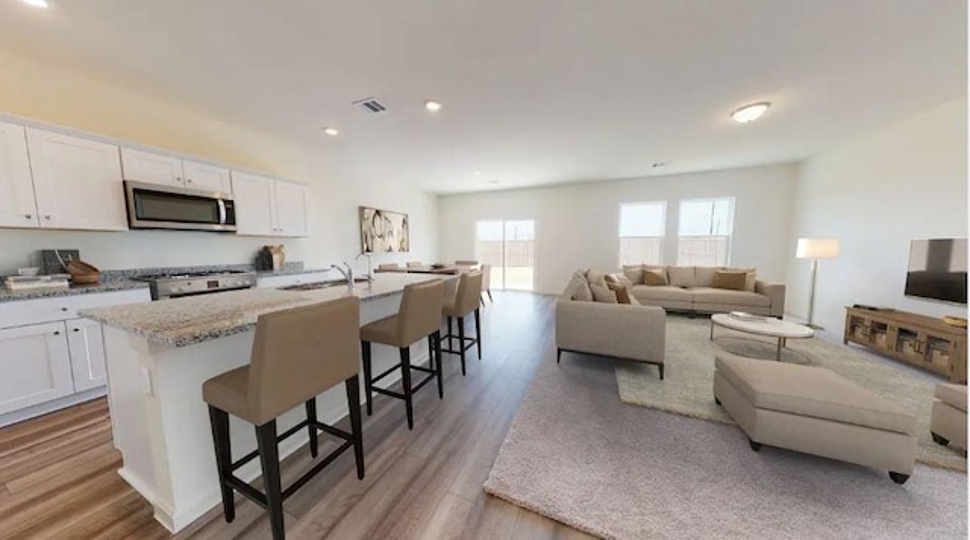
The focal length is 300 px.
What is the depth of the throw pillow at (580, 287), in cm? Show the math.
Opposite edges: (578, 269), (578, 300)
Physical size ≈ 34.5 cm
Size in pixels = 300 − 269 = 31 px
Depth = focal length × physical size / size in pixels = 300 × 34.5 / 31 = 333.9 cm
